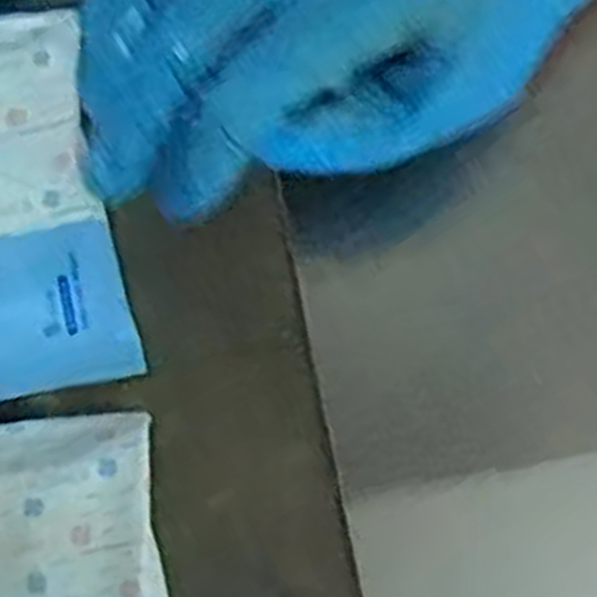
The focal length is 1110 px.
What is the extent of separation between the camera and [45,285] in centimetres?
36.3

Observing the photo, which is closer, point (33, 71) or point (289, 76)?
point (289, 76)

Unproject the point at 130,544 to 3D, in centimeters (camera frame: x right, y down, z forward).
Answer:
(-5.3, 7.7, 34.1)

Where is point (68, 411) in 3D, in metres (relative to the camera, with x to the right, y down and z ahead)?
(-0.075, 0.037, 0.359)

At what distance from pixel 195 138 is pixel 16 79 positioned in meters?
0.087

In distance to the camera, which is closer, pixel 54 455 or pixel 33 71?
pixel 54 455

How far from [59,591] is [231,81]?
161 mm

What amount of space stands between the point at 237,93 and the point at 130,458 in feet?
0.387

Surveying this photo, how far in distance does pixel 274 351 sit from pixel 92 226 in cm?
7.3

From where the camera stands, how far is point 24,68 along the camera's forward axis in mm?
382

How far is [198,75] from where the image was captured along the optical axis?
325 millimetres

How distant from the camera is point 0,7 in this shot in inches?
15.56

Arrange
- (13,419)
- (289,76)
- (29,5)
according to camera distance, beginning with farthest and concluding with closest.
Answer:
(29,5) → (13,419) → (289,76)

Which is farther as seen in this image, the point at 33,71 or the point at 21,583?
the point at 33,71

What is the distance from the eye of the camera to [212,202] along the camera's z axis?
342mm

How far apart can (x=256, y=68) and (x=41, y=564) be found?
162 millimetres

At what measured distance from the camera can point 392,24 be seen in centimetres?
32.1

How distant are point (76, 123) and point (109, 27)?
0.044 metres

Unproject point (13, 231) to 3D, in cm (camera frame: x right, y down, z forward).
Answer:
(-9.4, -2.2, 36.5)

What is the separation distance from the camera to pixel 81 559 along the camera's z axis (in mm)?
337

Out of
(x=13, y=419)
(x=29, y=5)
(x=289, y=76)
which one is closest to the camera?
(x=289, y=76)

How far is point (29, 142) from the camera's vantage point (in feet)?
1.225

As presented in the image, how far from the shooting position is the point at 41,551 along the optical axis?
1.098 ft
